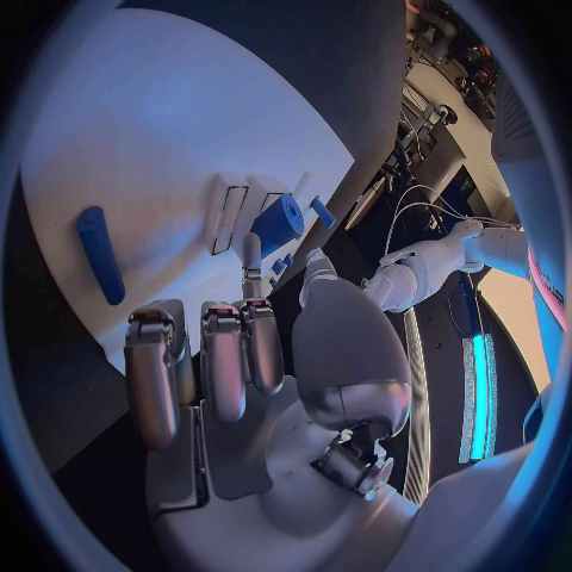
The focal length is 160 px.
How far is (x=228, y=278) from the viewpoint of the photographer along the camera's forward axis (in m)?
0.203

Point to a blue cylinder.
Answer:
(283,221)

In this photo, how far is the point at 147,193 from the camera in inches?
2.43

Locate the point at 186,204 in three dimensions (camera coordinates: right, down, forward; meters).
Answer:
(-0.061, -0.042, 0.088)

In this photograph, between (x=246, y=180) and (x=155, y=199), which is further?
(x=246, y=180)

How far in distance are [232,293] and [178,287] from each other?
0.121 m

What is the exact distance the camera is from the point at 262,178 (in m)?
0.121

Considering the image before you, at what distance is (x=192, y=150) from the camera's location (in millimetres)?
67

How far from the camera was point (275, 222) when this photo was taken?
0.114 metres

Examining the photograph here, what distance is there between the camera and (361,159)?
11.06 inches

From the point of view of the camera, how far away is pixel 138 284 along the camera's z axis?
0.091m

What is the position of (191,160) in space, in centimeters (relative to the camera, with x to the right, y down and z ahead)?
(-5.0, -5.6, 7.0)

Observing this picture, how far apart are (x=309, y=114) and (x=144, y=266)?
160 millimetres

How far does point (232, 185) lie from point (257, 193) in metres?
0.024

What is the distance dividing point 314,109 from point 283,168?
5.3cm

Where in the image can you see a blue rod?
(101,253)

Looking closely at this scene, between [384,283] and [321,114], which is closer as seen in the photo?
[321,114]

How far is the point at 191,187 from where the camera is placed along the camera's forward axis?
0.082m
